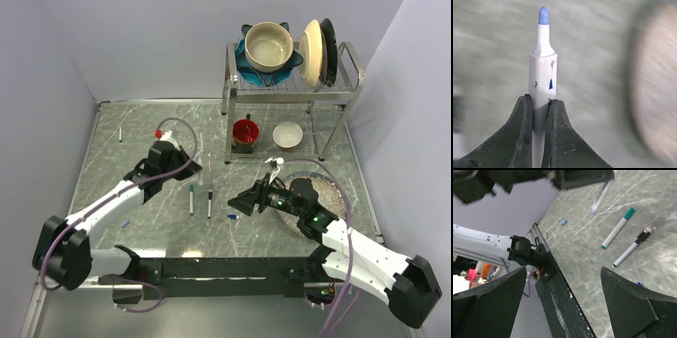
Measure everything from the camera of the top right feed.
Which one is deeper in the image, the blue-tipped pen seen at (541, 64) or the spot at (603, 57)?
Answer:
The spot at (603, 57).
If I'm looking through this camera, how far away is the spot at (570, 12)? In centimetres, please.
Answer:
36.6 centimetres.
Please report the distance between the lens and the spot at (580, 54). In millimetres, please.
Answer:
381 millimetres.
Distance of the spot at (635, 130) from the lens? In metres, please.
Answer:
0.465 metres.
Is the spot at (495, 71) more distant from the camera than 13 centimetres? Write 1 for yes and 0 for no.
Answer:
1
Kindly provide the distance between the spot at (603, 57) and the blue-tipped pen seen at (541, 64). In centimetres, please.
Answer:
28.0 centimetres.
